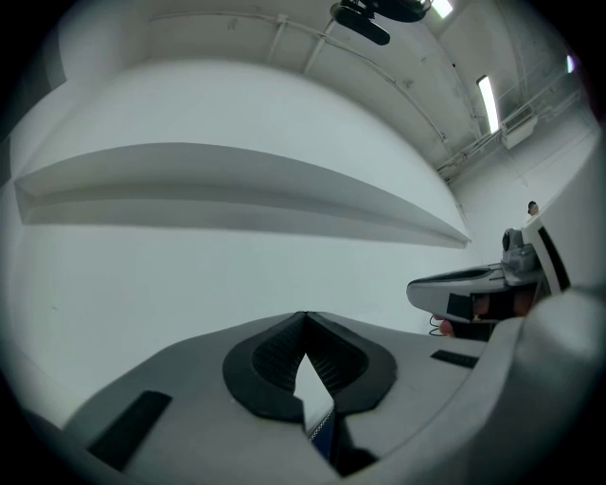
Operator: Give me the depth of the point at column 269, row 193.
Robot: Around 47.7 cm
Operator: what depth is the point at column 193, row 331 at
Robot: Around 26.1 cm
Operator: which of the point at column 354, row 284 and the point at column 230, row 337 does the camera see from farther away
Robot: The point at column 354, row 284
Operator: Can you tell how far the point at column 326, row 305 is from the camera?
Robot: Around 43.5 cm
